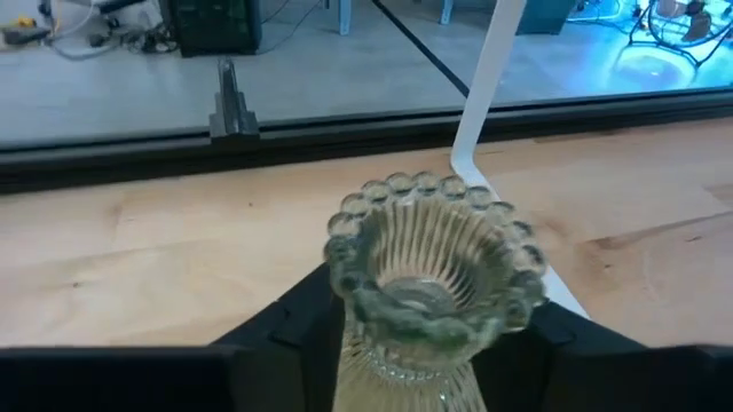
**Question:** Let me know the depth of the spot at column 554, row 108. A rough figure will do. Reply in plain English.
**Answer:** Looks like 29 centimetres.

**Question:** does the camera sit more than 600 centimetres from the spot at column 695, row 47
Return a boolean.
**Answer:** False

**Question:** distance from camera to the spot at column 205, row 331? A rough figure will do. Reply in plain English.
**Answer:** Somewhere near 15 centimetres.

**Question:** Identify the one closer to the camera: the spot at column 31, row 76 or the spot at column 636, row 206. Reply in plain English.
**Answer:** That would be the spot at column 636, row 206.

